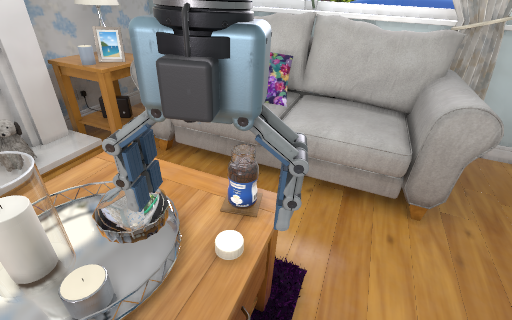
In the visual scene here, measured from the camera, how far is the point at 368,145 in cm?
131.1

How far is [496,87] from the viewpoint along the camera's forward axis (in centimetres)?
183.8

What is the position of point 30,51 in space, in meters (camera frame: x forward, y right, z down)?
(1.594, -1.323, -0.637)

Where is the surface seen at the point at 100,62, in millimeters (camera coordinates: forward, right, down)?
(1767, -1011, -634)

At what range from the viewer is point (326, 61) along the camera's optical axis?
5.574ft

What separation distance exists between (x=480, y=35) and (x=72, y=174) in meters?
2.300

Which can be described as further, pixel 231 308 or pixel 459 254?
pixel 459 254

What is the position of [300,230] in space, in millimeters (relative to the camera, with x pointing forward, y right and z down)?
(1331, 218, 345)

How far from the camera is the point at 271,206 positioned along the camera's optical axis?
29.47 inches

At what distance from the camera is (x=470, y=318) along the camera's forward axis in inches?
39.22

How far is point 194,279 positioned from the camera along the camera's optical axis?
548 millimetres

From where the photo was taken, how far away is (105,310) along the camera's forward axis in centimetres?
43.9

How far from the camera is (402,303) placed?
103.3 cm

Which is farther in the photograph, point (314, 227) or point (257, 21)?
point (314, 227)

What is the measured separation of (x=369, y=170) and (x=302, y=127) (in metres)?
0.399

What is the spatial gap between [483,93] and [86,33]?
2.845 m

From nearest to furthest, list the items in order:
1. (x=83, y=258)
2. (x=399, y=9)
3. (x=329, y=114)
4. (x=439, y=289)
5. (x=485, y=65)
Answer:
(x=83, y=258) < (x=439, y=289) < (x=329, y=114) < (x=485, y=65) < (x=399, y=9)

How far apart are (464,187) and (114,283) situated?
198.5cm

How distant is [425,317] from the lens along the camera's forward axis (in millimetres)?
991

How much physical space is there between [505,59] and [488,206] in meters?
0.976

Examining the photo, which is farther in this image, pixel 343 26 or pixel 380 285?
pixel 343 26

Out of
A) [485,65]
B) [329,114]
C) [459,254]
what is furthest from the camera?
[485,65]

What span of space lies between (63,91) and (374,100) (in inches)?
80.97
